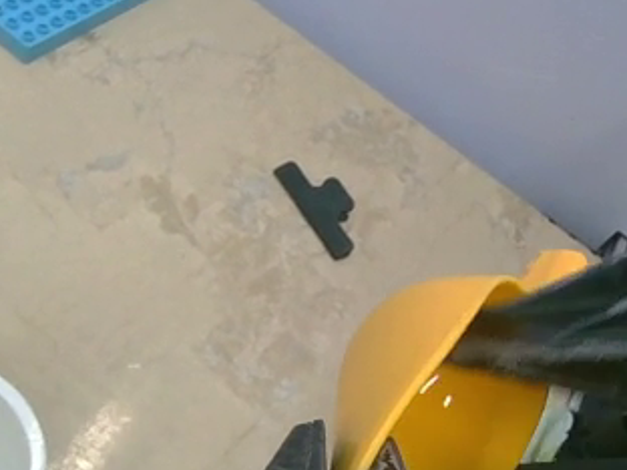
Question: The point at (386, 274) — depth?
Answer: 69.8 centimetres

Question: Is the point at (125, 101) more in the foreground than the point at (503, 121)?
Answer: yes

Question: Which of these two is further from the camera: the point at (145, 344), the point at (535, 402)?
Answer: the point at (145, 344)

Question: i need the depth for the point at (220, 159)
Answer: 69.7 centimetres

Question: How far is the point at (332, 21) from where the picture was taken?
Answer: 86.8 centimetres

